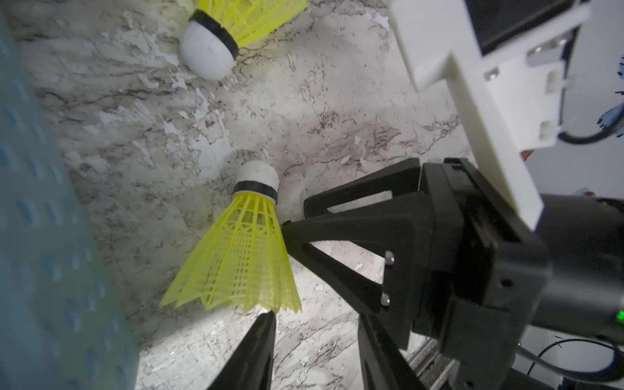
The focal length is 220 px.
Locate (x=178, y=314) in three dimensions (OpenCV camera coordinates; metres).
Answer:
(-0.076, 0.060, 0.122)

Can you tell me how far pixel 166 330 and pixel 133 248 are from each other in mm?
45

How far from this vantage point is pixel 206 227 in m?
0.130

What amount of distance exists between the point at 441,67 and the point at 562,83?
0.153 ft

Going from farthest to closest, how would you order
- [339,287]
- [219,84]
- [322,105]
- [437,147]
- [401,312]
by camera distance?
1. [437,147]
2. [322,105]
3. [219,84]
4. [339,287]
5. [401,312]

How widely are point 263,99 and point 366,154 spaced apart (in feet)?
0.323

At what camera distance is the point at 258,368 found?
0.234ft

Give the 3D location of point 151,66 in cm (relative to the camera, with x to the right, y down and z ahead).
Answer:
(-8.8, -6.7, 11.9)

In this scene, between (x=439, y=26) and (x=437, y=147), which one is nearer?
(x=439, y=26)

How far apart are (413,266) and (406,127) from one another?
18.4 centimetres

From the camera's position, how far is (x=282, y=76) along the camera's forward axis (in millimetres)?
159

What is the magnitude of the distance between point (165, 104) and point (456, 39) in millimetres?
137

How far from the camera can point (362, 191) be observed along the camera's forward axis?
0.432 ft

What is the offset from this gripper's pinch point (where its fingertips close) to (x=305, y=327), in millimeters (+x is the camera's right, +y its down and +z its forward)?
(-8, 39, 68)

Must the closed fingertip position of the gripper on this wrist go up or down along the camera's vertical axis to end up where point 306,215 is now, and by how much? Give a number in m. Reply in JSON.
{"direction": "up", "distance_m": 0.039}

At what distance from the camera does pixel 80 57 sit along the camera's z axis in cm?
10.4

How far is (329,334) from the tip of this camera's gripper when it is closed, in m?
0.094

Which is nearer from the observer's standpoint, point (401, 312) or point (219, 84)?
point (401, 312)

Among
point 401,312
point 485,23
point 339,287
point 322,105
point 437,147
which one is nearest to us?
point 485,23

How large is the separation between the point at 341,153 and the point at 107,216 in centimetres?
15.3

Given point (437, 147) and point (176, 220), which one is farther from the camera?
point (437, 147)

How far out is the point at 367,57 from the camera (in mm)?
204

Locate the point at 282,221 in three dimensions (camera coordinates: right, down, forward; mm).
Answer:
(-23, 15, 156)

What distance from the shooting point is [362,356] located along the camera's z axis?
89 mm

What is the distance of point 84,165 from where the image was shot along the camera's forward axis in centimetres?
10.4

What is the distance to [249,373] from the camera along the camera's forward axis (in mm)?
64

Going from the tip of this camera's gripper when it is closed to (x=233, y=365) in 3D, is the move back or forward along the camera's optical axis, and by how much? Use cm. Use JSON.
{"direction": "back", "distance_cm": 3.1}
